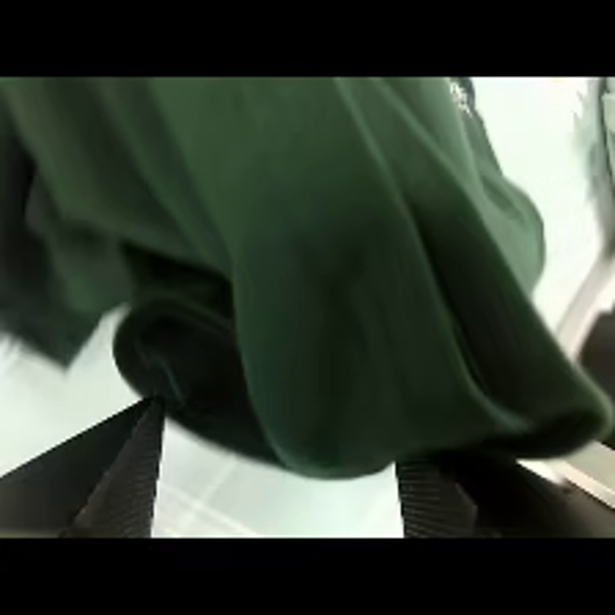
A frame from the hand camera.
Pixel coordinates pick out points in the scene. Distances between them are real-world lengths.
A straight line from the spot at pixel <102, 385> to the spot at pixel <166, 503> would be 2.4 in long.
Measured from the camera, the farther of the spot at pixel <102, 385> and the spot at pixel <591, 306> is the spot at pixel <591, 306>.
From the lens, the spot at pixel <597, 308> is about 21.9 in away.
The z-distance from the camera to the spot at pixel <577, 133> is 20.8 in.
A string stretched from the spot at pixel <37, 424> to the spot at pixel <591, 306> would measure 18.6 in.
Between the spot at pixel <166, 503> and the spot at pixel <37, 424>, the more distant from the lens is the spot at pixel <166, 503>.
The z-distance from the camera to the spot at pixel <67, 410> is 9.6 in.
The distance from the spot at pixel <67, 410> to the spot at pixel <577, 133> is 18.2 in.
